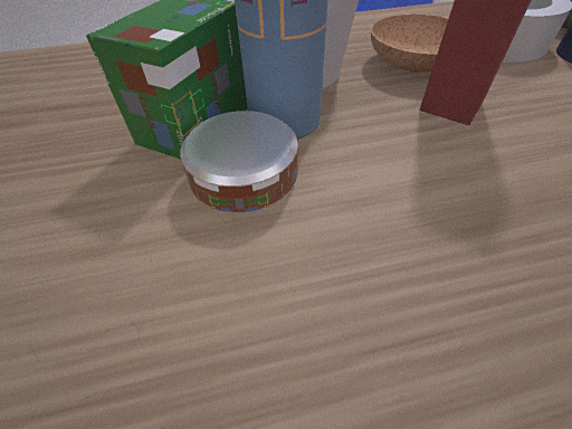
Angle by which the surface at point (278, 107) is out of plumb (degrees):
0
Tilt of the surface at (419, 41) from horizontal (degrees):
33
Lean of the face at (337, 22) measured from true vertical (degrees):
9
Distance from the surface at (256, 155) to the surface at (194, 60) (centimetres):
8.5
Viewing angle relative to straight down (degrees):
41
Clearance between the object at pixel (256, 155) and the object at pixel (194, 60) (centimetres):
0.5
